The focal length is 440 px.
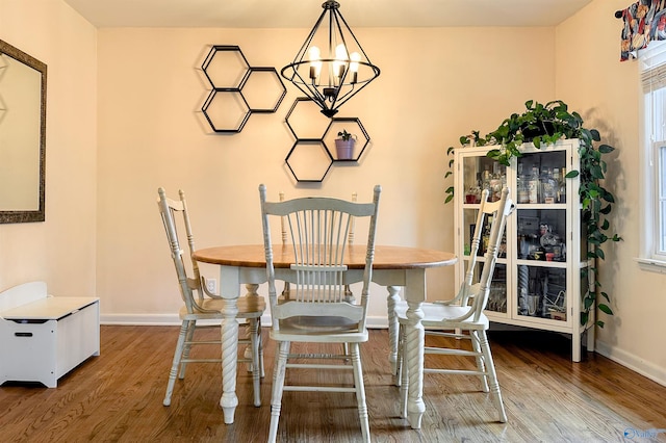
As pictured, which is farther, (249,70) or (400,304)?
(249,70)

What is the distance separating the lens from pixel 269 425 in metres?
1.92

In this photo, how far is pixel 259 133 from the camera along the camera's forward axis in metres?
3.54

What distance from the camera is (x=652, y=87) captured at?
252cm

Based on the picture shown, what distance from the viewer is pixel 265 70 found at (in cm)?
351

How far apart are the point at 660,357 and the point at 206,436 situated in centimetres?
244

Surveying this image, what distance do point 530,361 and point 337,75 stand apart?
83.1 inches

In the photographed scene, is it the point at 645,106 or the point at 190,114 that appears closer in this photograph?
the point at 645,106

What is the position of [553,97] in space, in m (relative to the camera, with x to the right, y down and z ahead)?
(1.77, -1.00, 3.54)

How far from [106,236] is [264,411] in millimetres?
2277

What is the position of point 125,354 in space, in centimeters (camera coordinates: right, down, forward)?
(-135, 86, 286)

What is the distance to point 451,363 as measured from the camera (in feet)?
8.92

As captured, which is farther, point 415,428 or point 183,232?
point 183,232

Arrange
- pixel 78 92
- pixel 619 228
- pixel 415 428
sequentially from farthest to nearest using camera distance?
1. pixel 78 92
2. pixel 619 228
3. pixel 415 428

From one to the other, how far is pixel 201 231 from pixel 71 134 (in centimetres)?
116

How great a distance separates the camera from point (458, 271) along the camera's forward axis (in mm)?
3330

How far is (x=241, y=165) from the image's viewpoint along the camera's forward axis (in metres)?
3.55

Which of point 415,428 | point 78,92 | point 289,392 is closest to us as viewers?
point 415,428

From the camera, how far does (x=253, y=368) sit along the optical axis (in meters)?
2.06

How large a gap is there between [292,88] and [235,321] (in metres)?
2.19

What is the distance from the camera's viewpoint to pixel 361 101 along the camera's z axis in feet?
11.6

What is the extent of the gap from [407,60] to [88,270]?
3.04m

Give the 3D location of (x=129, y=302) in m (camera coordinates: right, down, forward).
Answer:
(-1.65, 0.66, 3.59)
